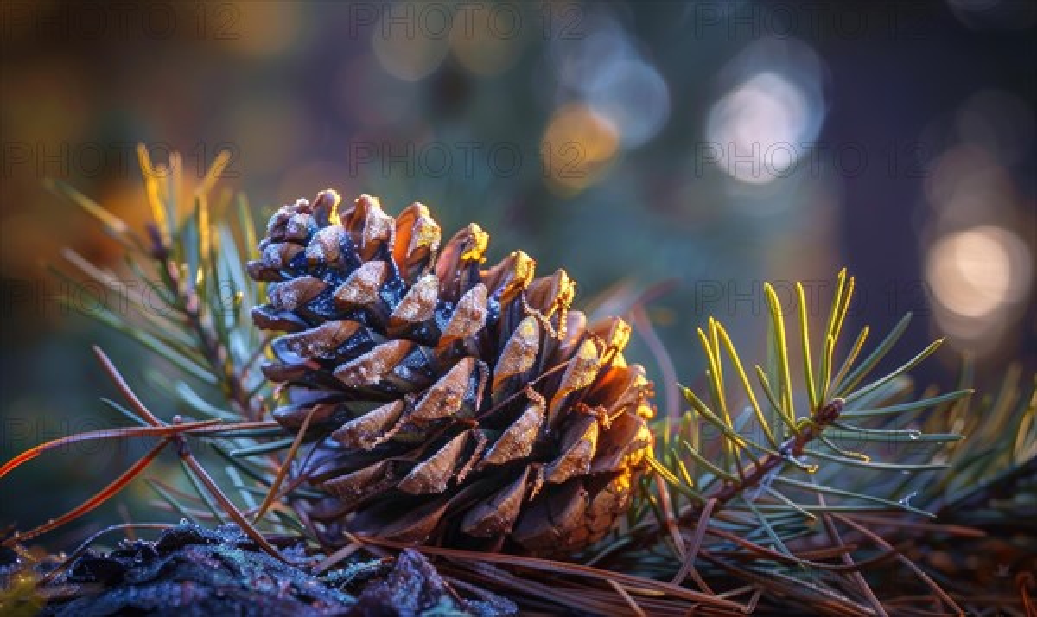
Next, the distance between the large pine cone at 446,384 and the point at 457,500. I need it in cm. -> ~2.2 cm
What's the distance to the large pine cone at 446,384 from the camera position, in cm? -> ~20.4 cm
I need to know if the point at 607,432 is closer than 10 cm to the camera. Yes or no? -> No
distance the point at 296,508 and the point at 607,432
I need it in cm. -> ~6.2 cm
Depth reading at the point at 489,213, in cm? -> ~30.1 cm
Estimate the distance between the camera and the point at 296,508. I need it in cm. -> ~22.4 cm
